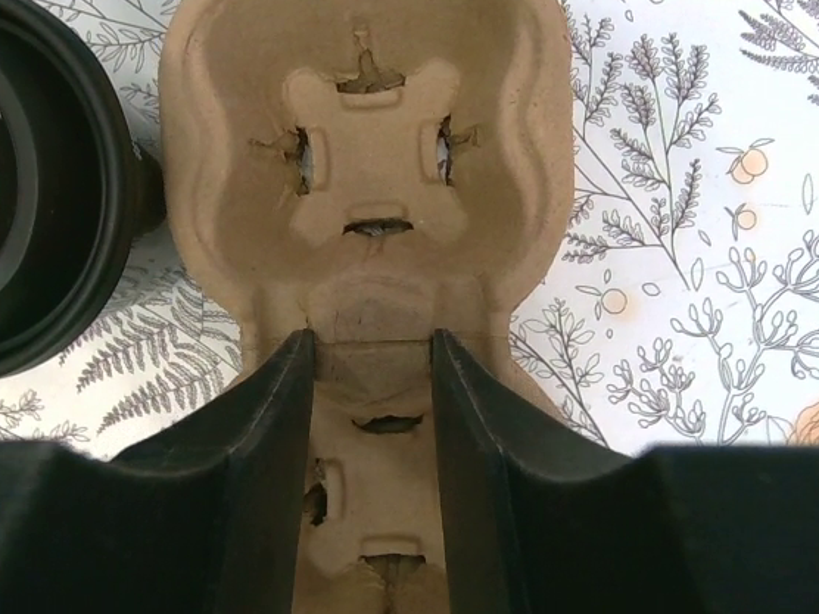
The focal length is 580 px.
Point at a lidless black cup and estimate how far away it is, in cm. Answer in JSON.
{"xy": [33, 193], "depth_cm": 11.0}
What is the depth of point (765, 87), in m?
0.204
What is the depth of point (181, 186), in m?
0.152
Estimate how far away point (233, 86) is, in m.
0.162
